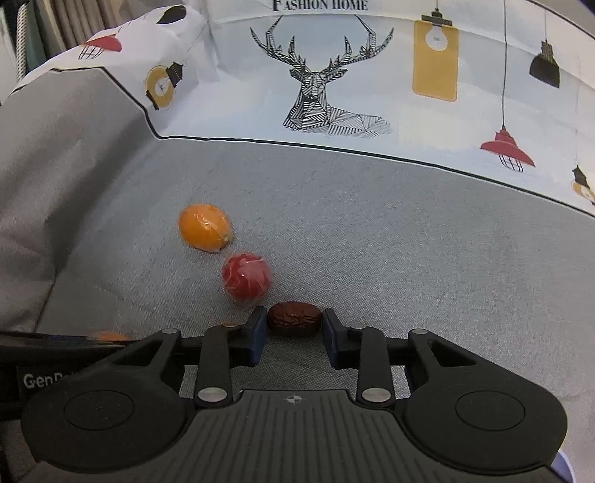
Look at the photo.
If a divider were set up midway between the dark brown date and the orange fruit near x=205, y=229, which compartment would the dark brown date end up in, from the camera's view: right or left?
right
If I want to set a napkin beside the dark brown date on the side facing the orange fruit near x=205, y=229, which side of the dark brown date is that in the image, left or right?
left
